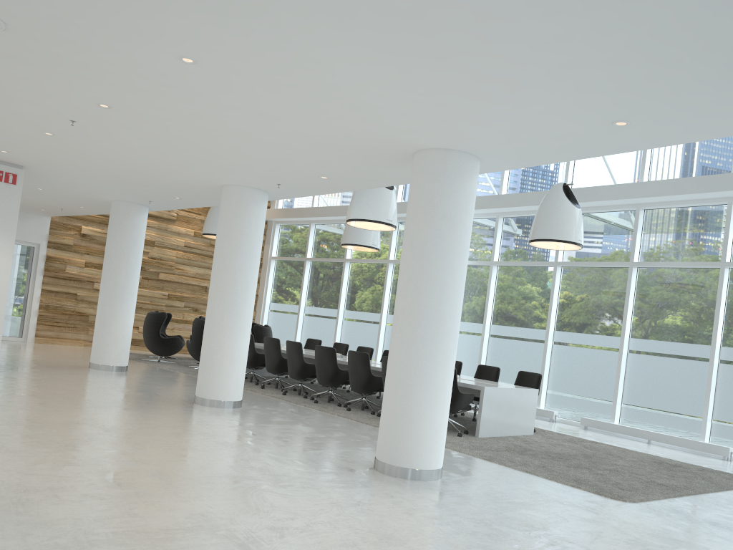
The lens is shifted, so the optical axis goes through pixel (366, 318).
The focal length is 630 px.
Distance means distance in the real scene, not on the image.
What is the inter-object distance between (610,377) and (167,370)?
871cm

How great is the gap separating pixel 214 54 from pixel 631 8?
2.72 meters

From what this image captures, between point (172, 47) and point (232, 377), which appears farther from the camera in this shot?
point (232, 377)

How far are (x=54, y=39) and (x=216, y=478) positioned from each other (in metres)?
3.47

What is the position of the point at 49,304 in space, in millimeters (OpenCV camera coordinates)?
(-7791, -350, 15579)

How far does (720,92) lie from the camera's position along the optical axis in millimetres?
4019

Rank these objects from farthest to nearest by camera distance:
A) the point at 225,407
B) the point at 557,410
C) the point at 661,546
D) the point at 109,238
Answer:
the point at 557,410, the point at 109,238, the point at 225,407, the point at 661,546

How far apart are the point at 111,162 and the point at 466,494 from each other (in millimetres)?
6249

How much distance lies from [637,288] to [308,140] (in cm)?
799

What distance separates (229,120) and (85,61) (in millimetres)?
1372

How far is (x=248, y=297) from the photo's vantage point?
893 centimetres

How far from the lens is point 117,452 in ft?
18.0

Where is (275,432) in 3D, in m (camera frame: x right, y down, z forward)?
(-1.06, 1.33, 7.46)

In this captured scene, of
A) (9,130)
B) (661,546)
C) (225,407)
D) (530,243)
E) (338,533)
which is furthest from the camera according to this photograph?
(530,243)

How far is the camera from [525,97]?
4.51 m

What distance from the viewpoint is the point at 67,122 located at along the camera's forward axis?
263 inches

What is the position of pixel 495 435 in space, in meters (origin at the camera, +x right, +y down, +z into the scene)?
(1.89, 1.71, 9.29)

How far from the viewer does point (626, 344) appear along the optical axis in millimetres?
11775

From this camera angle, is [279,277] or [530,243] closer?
[530,243]

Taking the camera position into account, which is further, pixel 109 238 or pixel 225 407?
pixel 109 238

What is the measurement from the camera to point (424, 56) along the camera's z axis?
405 centimetres

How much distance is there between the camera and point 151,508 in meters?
4.12

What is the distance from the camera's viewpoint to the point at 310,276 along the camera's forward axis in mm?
18528
